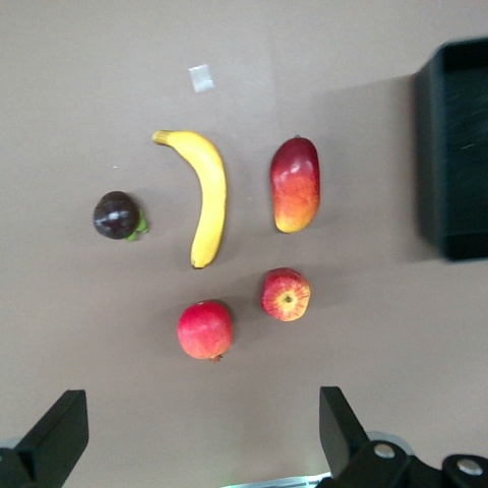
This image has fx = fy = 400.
Operator: If this photo were printed on thin paper and viewed through the back against a light, would the banana located at (192,146) appear to the right or left of the red apple located at (285,290)?
Robot: Right.
Operator: If you average the pixel positions of the banana located at (192,146) and the red apple located at (285,290), is the result to the right or left of the banana located at (192,146)?
Robot: Right.
